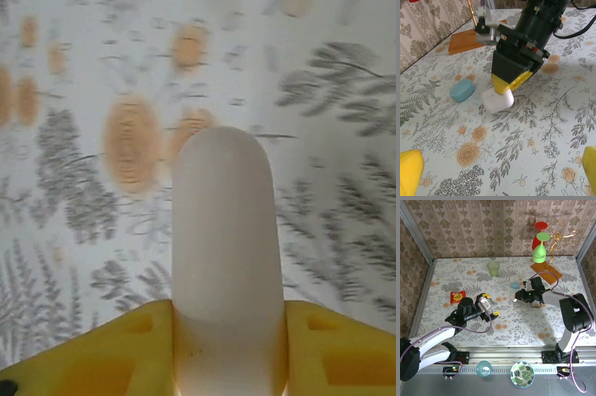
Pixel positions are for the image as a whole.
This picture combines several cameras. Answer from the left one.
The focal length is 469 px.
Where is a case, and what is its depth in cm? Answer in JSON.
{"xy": [223, 259], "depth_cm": 8.5}
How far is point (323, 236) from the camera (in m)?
0.137
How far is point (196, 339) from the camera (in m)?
0.082
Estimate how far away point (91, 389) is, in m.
0.072
